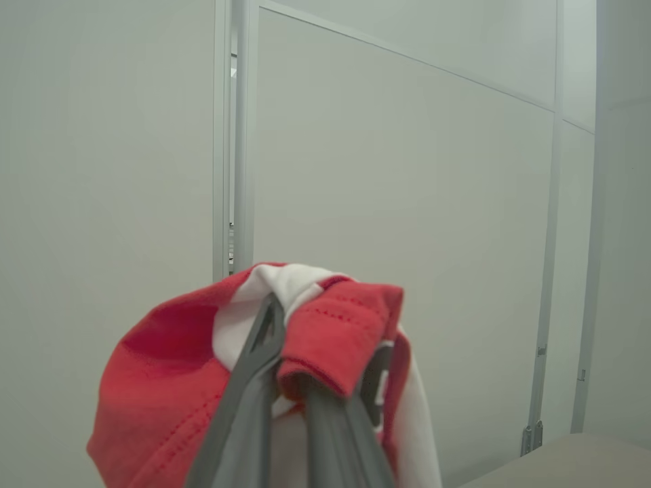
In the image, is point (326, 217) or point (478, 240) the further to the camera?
point (478, 240)

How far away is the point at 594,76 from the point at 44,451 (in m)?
1.600

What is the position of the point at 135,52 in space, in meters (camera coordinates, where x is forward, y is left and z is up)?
(0.498, 0.290, 0.295)

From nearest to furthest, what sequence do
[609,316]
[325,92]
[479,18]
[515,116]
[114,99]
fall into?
1. [114,99]
2. [325,92]
3. [479,18]
4. [515,116]
5. [609,316]

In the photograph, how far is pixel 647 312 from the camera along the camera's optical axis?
96.6 cm

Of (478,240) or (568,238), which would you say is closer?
(478,240)

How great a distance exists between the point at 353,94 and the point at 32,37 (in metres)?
0.528

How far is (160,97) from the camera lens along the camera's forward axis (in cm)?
51.8

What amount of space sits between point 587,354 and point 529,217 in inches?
19.76

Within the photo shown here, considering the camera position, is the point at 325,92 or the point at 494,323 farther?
the point at 494,323

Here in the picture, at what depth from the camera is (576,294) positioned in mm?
1098

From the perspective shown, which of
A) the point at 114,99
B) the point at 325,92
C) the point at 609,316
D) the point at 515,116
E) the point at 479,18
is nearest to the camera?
the point at 114,99

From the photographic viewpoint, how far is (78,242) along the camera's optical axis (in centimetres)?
46.3

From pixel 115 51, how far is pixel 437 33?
2.113 ft

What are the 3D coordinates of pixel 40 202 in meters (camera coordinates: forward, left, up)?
(0.437, 0.410, 0.062)

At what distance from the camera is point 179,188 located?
539mm

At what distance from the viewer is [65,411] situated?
453mm

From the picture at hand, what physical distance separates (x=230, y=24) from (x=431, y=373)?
2.776 ft

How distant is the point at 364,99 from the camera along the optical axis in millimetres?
703

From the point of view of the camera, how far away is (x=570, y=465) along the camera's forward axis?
62.5 centimetres

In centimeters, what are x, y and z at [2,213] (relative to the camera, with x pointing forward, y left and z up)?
(41.3, 45.0, 4.6)

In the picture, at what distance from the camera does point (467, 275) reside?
2.861ft

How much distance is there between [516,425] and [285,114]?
106.9 cm
